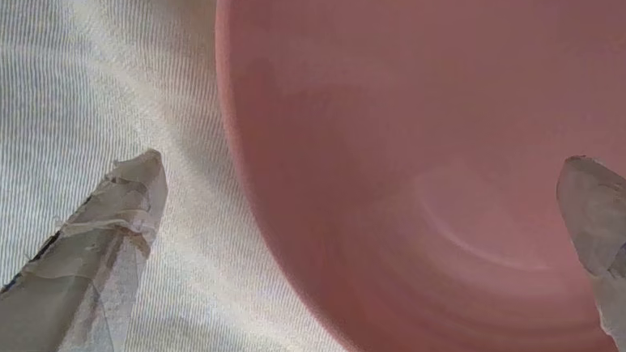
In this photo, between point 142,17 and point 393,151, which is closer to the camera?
point 142,17

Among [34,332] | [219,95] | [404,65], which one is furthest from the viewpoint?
[404,65]

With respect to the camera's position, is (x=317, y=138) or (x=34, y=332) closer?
(x=34, y=332)

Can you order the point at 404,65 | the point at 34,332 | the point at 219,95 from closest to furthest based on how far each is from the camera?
the point at 34,332
the point at 219,95
the point at 404,65

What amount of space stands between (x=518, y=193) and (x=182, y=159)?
108 mm

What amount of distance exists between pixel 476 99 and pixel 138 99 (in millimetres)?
103

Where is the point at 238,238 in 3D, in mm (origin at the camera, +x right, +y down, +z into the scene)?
(-22, 18, 153)

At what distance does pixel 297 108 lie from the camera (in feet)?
0.502

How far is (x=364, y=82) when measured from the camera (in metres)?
0.160

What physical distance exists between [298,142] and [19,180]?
3.22 inches

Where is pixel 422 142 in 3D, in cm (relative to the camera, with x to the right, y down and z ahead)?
(3.5, -1.1, 16.9)

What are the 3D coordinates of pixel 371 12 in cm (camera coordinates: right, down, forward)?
(1.7, -4.8, 15.6)

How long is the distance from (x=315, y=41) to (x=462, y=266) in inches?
3.42

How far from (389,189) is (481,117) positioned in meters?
0.038

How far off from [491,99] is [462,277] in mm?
59

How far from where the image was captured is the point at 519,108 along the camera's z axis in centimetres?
17.2

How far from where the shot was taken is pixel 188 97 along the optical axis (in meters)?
0.143

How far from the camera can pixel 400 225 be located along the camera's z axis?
16.9 centimetres

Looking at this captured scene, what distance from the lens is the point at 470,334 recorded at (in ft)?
0.557

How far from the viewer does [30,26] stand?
0.466 ft

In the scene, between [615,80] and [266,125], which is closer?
[266,125]

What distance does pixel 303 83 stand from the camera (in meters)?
0.153

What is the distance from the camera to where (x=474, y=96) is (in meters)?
0.169
